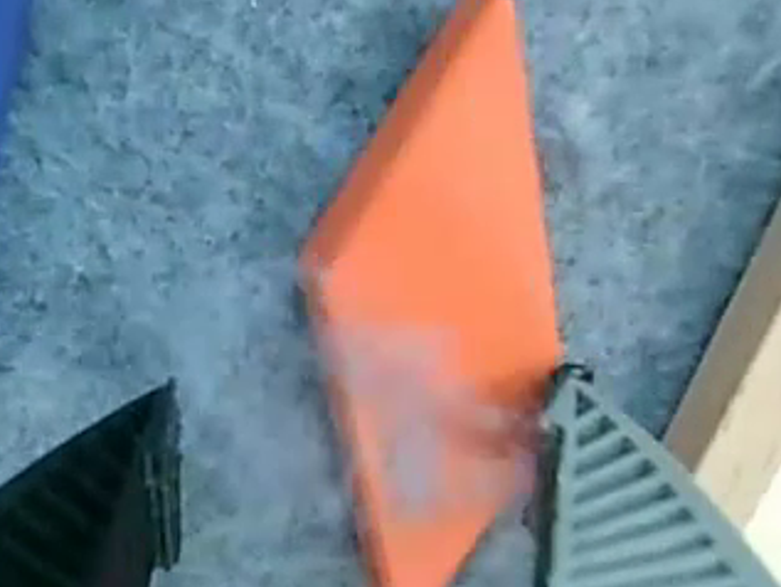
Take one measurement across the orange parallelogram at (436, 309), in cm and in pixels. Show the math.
Physical size ≈ 2.5 cm
Endpoints: (313, 325), (553, 295)
Size in pixels = √((553 − 313)² + (325 − 295)²) = 242 px
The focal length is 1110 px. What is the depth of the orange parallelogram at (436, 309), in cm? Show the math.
Distance = focal length × physical size ÷ size in pixels = 1110 × 2.5 ÷ 242 = 11.5 cm
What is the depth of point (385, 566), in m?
0.12
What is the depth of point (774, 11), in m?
0.11
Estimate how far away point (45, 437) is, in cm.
12.6
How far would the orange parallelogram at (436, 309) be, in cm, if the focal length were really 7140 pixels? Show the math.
Distance = focal length × physical size ÷ size in pixels = 7140 × 2.5 ÷ 242 = 73.8 cm
